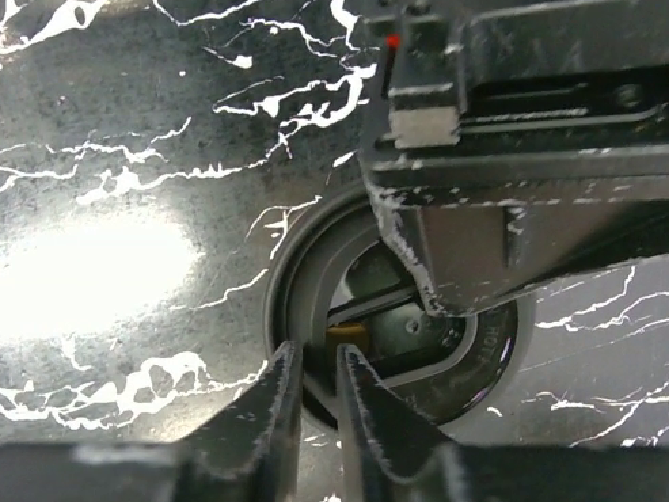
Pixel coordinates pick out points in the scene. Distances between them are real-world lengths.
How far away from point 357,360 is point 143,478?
0.10 m

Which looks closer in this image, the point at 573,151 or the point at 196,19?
the point at 573,151

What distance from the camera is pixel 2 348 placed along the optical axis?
8.96 inches

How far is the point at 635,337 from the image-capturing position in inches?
11.65

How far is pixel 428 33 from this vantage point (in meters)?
0.07

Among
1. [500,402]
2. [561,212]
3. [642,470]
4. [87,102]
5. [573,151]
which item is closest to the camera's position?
[642,470]

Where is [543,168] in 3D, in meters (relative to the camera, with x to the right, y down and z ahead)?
(0.030, -0.012, 0.077)

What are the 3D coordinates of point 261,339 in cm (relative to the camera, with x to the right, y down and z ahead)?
(-3.5, 4.3, 25.2)

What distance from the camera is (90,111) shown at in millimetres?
220

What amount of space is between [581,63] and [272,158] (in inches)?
7.03

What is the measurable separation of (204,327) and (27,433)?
0.311 ft

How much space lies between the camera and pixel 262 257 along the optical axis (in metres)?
0.24

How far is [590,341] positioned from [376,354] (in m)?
0.19

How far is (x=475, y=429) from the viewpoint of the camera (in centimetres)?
28.5

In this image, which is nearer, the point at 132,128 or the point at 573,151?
the point at 573,151

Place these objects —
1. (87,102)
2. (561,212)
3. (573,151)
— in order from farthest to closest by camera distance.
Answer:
(87,102) > (561,212) > (573,151)

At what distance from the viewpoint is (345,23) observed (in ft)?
0.77

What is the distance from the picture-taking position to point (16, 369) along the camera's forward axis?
0.756 feet

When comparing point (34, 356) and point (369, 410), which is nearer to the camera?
point (369, 410)

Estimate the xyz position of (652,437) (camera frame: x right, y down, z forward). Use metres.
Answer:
(0.189, 0.111, 0.311)

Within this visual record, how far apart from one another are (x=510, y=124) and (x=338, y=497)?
0.809 ft

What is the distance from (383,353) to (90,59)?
0.551ft

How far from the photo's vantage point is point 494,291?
0.14 m
